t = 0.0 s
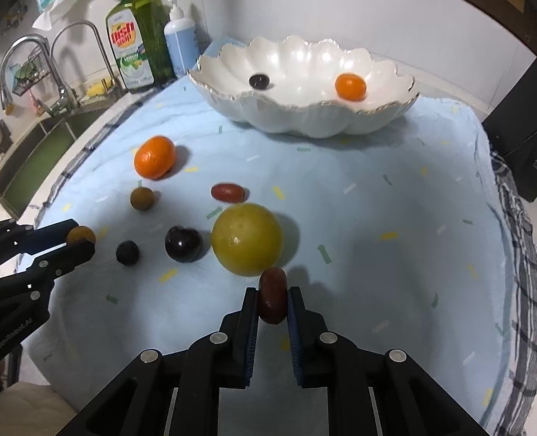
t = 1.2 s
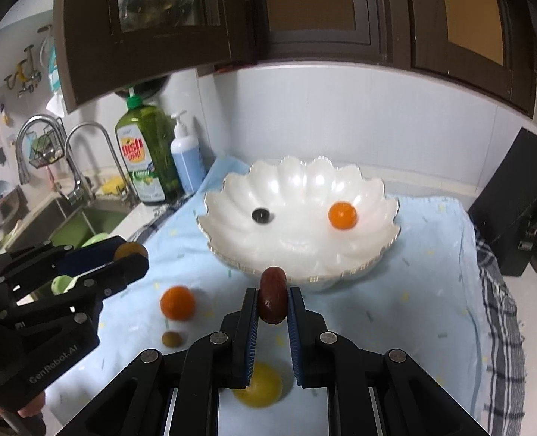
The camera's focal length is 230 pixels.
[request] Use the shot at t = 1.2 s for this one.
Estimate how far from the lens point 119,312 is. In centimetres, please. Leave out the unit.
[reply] 25.7
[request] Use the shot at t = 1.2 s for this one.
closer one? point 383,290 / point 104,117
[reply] point 383,290
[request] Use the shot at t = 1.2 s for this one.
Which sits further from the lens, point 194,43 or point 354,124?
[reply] point 354,124
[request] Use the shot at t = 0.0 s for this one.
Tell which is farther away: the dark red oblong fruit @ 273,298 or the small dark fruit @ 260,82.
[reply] small dark fruit
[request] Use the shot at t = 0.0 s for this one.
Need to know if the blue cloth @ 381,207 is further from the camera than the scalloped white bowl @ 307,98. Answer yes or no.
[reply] no
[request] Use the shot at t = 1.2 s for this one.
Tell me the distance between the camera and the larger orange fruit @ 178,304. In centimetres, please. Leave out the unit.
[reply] 23.9
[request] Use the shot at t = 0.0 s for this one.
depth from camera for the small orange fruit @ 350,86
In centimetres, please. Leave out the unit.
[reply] 25.8
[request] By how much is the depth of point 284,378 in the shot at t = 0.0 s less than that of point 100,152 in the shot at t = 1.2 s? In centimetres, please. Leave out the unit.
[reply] 47.6
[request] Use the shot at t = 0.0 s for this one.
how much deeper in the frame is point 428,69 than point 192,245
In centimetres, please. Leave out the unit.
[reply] 12.5
